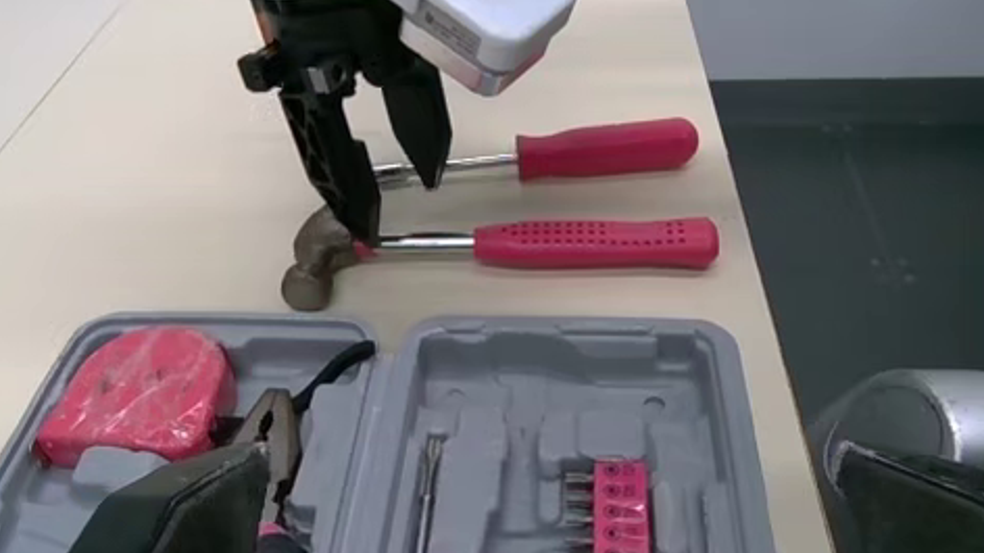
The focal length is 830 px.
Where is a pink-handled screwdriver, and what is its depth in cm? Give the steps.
Pixel: (682, 243)
Edge pixels: (380, 244), (718, 244)
Size in the image = 718 − 380 = 338 px
Physical size ≈ 14.4 cm
Distance = focal length × physical size / size in the image = 830 × 14.4 / 338 = 35.4 cm
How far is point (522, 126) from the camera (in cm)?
43.1
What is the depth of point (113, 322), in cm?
31.1
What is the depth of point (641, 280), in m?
0.343
